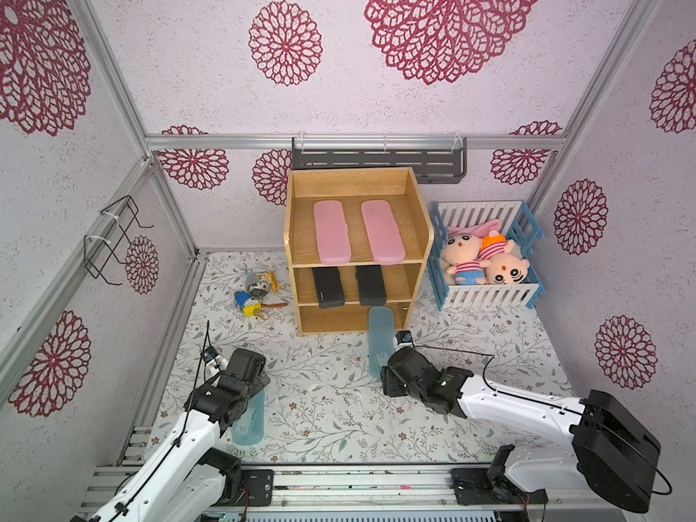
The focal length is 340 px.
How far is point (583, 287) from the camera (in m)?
0.922
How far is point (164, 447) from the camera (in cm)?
49.6
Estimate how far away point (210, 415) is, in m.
0.546
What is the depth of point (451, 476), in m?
0.777
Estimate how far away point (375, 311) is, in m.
1.018
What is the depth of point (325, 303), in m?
0.861
